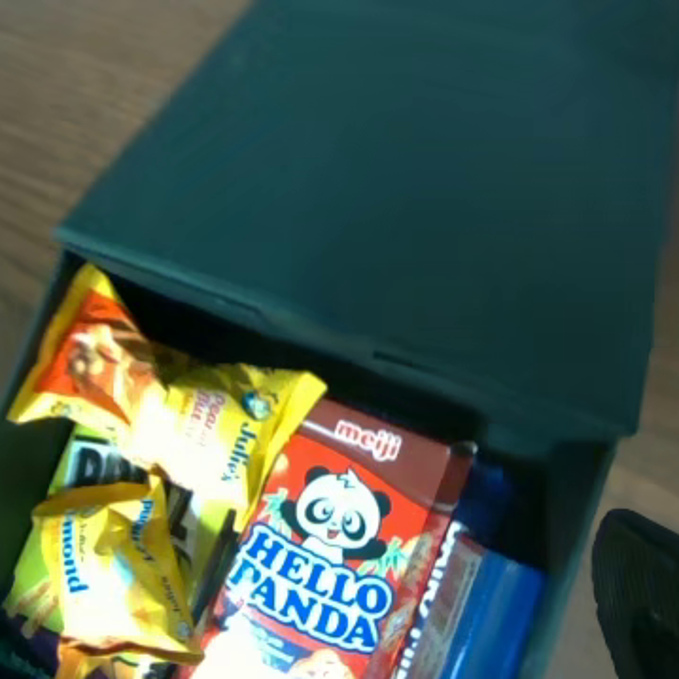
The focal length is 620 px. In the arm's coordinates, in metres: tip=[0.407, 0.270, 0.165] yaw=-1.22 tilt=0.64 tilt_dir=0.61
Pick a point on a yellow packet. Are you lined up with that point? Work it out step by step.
Yellow packet: pixel (99, 522)
Spot straight below the gripper: (354, 502)
Offset right in the picture ≈ -0.088 m
Offset up in the picture ≈ -0.007 m
Picture right, in the arm's axes = (cos(yaw), sin(yaw)) = (cos(-1.22), sin(-1.22)) = (0.344, -0.939)
Picture up, in the arm's axes = (-sin(yaw), cos(yaw)) = (0.939, 0.344)
Move = offset right × picture right + offset up × picture up = -0.088 × (0.344, -0.939) + (-0.007) × (0.939, 0.344) = (-0.037, 0.080) m
New position = tip + move = (0.407, 0.270) + (-0.037, 0.080) = (0.370, 0.350) m
Distance to move = √((-0.037)² + 0.080²) = 0.088 m
Lined up (within 0.02 m)? 0.088 ≥ 0.02, so no
